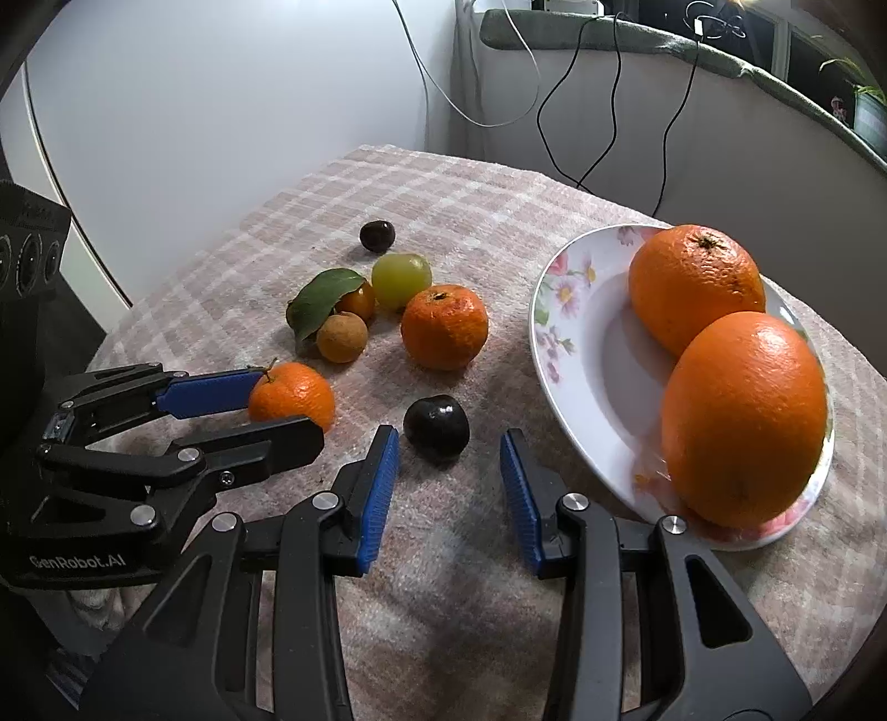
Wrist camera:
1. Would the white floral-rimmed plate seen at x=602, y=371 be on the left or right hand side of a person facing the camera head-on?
Left
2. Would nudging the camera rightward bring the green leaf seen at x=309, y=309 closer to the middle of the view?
No
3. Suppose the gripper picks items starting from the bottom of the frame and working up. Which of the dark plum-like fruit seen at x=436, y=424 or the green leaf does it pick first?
The dark plum-like fruit
